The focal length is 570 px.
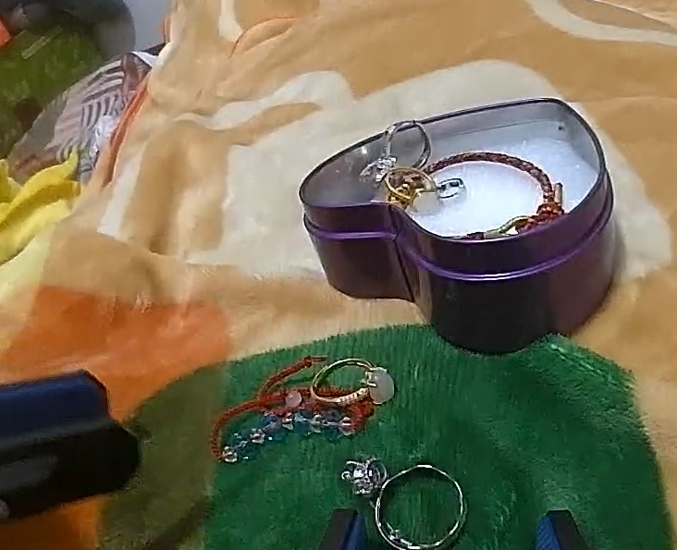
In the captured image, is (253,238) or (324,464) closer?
(324,464)

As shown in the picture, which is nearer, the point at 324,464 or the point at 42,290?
the point at 324,464

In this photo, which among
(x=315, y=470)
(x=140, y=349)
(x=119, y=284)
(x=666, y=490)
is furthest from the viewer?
(x=119, y=284)

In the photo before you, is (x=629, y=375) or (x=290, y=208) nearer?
(x=629, y=375)

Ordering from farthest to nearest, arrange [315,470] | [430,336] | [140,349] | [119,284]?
[119,284], [140,349], [430,336], [315,470]

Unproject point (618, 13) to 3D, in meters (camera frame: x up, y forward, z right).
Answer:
(0.166, 0.289, 0.156)

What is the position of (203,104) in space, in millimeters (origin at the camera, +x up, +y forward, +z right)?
(112, 355, -89)

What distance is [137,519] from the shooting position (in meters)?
0.14

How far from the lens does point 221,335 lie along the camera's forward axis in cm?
19.9

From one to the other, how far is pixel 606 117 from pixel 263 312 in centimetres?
16.0

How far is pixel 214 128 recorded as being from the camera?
325 millimetres

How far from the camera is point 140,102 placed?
64.0 centimetres

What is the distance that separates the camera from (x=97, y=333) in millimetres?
213

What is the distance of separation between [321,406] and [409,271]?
0.150ft

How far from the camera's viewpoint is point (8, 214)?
542mm

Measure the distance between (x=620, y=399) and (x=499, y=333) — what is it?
37 mm

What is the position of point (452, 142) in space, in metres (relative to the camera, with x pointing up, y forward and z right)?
(0.051, 0.209, 0.041)

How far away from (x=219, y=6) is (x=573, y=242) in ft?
1.97

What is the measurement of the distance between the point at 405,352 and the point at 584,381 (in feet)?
0.18

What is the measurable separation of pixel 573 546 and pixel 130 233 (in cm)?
23.5

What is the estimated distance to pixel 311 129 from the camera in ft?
0.95

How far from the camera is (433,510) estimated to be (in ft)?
0.40

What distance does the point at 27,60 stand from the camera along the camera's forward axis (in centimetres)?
143.6
